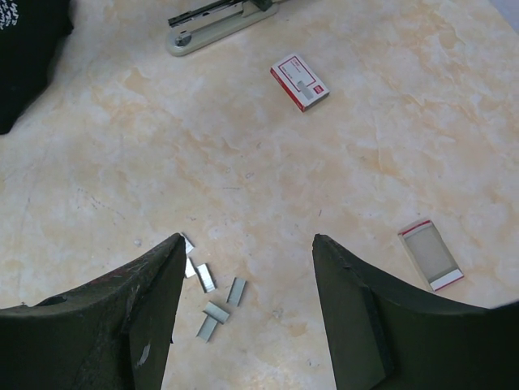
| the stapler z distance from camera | 0.399 m |
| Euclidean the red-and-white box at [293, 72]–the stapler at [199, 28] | 0.134 m |
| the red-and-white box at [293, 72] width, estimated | 0.041 m |
